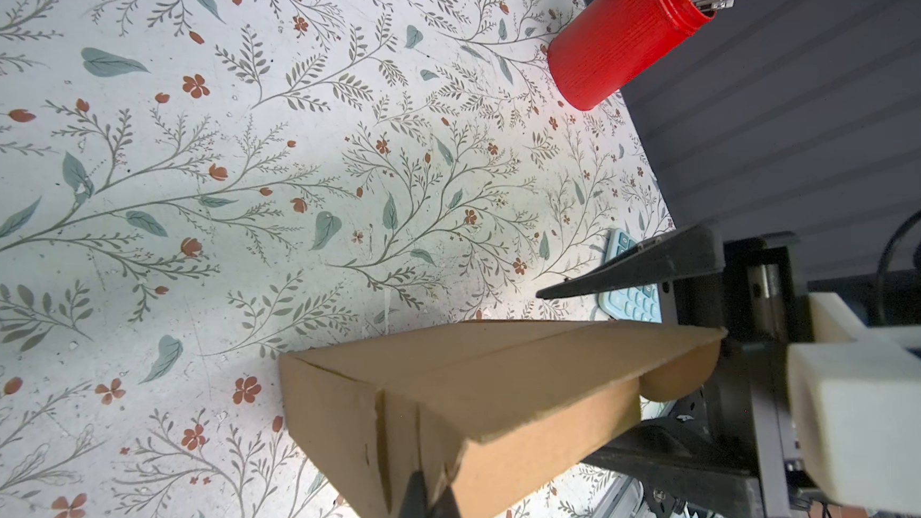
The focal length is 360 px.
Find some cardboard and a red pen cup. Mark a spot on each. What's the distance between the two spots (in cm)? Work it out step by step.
Cardboard: pixel (485, 403), depth ~ 9.8 cm
Red pen cup: pixel (640, 18), depth ~ 39.4 cm
Difference in the image plane ~ 37.9 cm
Depth difference = 39.4 - 9.8 = 29.6 cm
Distance = sqrt(difference in the image plane**2 + depth difference**2) = sqrt(37.9**2 + 29.6**2) = 48.1 cm
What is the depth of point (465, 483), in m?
0.12
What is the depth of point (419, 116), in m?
0.35
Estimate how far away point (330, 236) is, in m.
0.28
